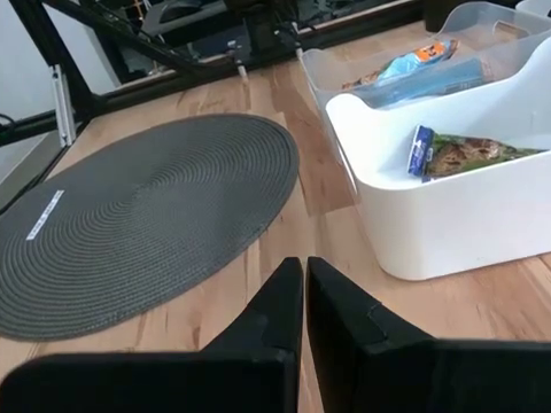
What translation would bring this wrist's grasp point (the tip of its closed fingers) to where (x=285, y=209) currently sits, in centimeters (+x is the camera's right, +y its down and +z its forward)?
(0.1, -1.6, 22.1)

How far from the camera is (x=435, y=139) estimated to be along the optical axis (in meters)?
0.310

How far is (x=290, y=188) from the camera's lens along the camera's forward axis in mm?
353

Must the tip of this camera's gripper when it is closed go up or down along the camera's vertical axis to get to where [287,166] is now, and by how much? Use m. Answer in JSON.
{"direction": "up", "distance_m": 0.059}

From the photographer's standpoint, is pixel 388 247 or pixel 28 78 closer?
pixel 388 247

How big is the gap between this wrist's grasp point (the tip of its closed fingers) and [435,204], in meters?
0.112

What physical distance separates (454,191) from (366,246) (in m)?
0.095

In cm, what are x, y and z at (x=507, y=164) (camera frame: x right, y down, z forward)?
(11.0, -2.0, 18.0)

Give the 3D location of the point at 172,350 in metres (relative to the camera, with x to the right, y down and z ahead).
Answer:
(-0.067, 0.093, 0.238)

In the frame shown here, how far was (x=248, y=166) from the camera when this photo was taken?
0.404 metres

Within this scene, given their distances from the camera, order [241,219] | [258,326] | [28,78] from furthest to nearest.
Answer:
[28,78] > [241,219] > [258,326]

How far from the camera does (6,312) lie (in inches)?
12.29

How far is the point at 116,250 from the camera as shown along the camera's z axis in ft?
1.125

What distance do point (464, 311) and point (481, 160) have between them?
0.404ft

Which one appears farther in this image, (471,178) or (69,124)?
(69,124)

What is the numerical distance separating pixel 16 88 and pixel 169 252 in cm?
294.6

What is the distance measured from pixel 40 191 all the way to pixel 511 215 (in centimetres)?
54.0

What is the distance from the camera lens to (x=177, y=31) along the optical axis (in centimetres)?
102.0

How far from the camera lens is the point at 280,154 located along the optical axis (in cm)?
41.0

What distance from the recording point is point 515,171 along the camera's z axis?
183 mm

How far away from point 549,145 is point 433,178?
3.90 inches

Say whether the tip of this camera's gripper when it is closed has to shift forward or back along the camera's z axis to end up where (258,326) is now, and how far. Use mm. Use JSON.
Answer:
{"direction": "back", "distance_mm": 45}

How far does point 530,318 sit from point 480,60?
273 millimetres

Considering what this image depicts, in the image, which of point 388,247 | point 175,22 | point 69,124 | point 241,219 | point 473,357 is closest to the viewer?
point 473,357

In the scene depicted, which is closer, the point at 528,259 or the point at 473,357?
the point at 473,357

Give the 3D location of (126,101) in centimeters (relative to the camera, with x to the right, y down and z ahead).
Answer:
(-29.3, -20.7, 72.4)

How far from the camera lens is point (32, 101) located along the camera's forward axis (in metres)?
2.645
